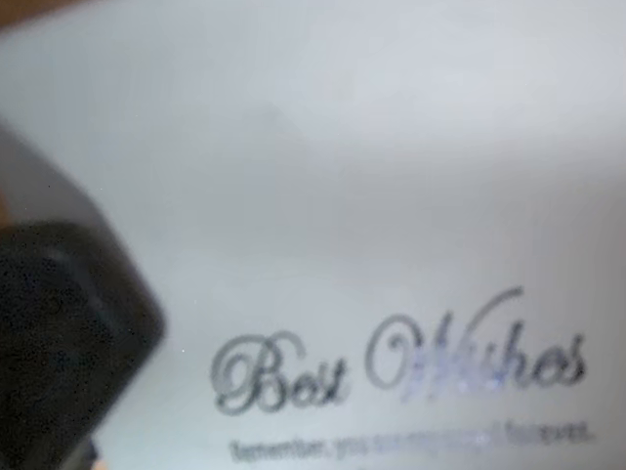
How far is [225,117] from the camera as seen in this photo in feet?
0.22

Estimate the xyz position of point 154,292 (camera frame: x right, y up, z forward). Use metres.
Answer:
(-0.015, -0.006, 0.074)

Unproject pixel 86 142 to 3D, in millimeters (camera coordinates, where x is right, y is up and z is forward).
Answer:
(-21, 8, 75)

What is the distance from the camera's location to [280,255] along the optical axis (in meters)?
0.07

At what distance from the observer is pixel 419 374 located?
0.06m

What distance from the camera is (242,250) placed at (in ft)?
0.22

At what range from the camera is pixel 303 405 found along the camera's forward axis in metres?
0.07

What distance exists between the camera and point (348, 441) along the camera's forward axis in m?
0.07

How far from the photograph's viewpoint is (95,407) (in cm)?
7.1

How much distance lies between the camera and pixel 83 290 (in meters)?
0.07

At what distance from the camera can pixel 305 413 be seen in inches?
2.64

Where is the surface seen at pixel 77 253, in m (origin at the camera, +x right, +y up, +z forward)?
(-0.022, -0.002, 0.075)
